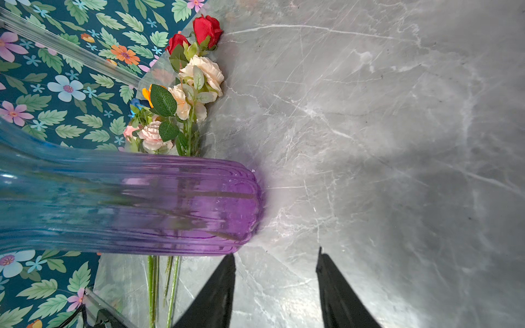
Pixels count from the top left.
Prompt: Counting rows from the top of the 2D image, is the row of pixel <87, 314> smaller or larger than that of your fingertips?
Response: larger

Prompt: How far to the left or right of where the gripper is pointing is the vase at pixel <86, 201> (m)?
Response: left: 0.152

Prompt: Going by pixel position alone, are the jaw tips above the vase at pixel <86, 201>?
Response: no

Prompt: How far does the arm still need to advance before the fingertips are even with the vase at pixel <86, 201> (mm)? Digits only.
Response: 59

